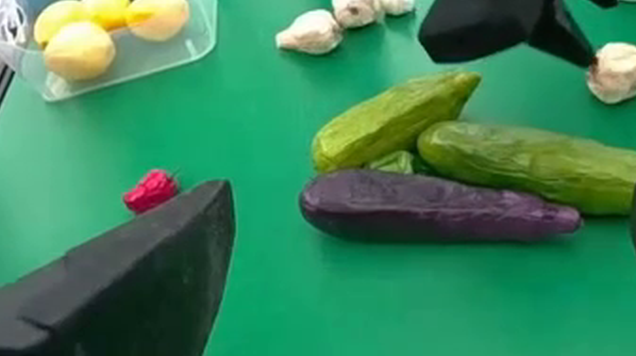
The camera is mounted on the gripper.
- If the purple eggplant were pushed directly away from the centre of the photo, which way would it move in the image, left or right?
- Right.
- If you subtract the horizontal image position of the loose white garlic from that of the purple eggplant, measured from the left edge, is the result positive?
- No.
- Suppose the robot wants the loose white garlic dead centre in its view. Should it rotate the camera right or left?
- Right.
